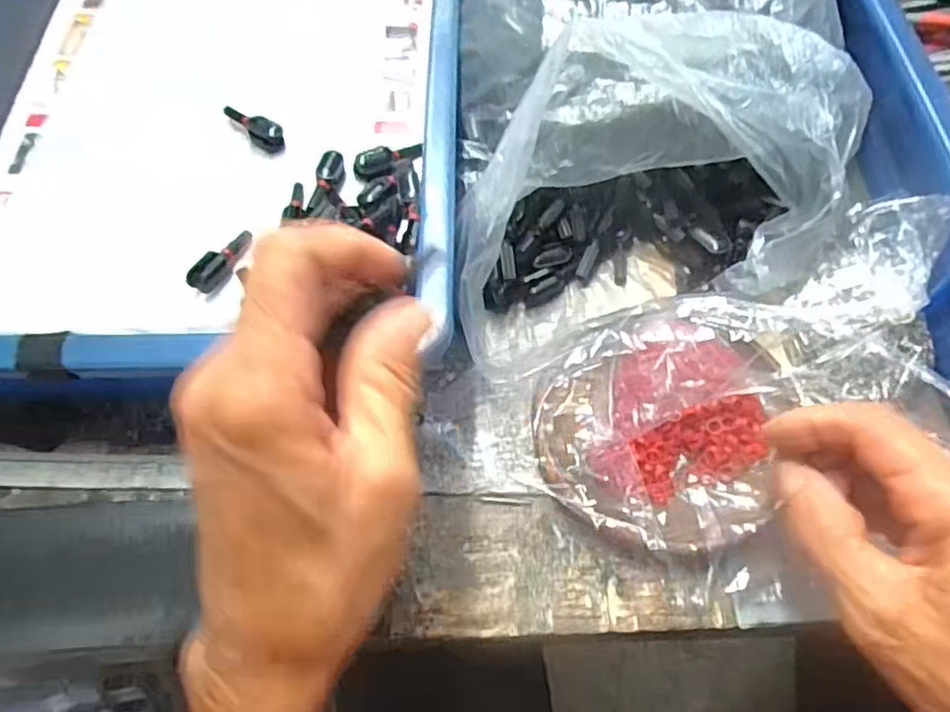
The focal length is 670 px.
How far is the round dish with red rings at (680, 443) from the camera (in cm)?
28.5
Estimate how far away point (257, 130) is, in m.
0.384
